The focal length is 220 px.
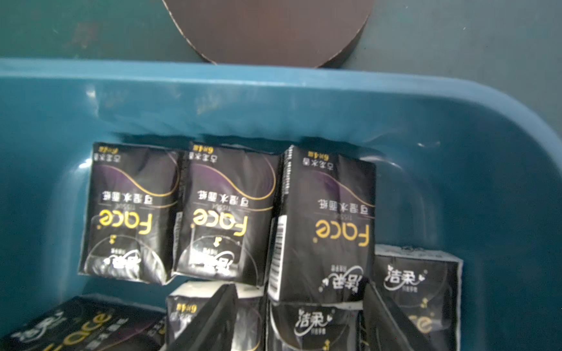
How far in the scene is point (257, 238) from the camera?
0.341 ft

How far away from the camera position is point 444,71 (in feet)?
0.44

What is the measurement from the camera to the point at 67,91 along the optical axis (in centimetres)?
8.2

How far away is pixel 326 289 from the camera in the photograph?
9.6 centimetres

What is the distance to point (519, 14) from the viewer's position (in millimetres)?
135

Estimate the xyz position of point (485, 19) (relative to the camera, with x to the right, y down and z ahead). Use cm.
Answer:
(13.2, -9.4, 13.5)

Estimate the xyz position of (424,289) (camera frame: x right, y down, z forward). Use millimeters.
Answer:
(71, 53, 104)

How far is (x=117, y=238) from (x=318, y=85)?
10.9 centimetres

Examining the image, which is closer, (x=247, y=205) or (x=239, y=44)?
(x=247, y=205)

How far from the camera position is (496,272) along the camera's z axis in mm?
94

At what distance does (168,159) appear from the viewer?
0.358ft

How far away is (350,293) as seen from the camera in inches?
3.80

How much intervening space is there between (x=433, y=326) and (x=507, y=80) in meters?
0.15

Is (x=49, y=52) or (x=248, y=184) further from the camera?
(x=49, y=52)

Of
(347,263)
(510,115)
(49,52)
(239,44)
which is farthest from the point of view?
(49,52)

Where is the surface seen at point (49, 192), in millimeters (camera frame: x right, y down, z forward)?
(-127, 9, 125)

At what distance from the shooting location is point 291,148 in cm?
10.3

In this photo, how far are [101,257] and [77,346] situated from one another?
3.5 cm

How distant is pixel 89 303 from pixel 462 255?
0.20 meters

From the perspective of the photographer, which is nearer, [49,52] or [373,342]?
[373,342]

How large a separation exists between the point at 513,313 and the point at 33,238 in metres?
0.24

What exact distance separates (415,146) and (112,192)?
151 millimetres

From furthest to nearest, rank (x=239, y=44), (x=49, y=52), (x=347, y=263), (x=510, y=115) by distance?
(x=49, y=52)
(x=239, y=44)
(x=347, y=263)
(x=510, y=115)
